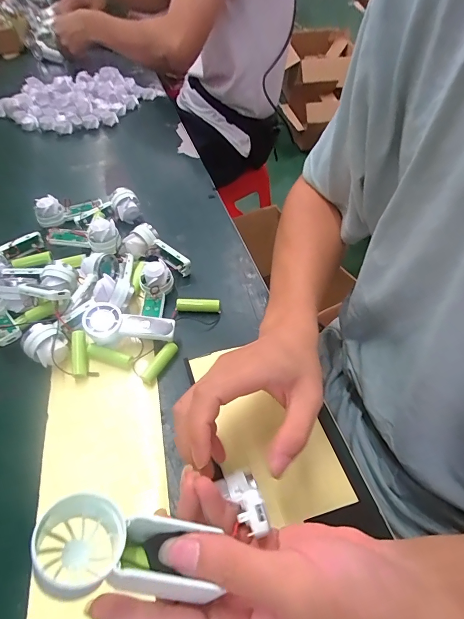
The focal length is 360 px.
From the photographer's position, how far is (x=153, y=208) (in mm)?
547

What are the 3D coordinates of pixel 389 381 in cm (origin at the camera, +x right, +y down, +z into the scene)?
(14.7, 6.9, 33.9)

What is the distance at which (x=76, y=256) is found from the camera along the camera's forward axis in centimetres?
45.3

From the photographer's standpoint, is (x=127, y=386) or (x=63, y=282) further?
(x=63, y=282)

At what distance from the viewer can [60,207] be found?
50.8 cm

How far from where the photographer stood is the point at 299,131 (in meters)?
1.95

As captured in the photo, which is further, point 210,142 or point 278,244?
point 210,142

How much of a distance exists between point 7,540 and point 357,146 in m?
0.42

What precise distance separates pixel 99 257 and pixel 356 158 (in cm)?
28.8

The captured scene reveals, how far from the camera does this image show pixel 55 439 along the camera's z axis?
31.8 cm

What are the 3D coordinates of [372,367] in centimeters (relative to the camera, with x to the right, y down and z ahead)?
(14.0, 6.0, 36.0)

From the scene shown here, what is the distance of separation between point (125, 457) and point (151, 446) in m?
0.03

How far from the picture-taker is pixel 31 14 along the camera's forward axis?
0.94 metres

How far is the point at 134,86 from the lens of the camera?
78.4 centimetres

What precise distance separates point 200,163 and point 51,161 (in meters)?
0.25

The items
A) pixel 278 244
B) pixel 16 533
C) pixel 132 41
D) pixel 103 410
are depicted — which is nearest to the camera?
pixel 16 533

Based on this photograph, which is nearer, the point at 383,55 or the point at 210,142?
the point at 383,55

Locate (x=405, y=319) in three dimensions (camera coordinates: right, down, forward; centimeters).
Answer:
(14.2, 1.0, 30.2)

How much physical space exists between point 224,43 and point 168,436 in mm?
858

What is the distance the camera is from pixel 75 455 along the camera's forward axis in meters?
0.31

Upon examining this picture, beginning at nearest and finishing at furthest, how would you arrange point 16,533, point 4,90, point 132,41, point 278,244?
point 16,533 → point 278,244 → point 132,41 → point 4,90

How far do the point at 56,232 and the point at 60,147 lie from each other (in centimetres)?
28.1

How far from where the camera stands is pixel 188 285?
1.466 ft
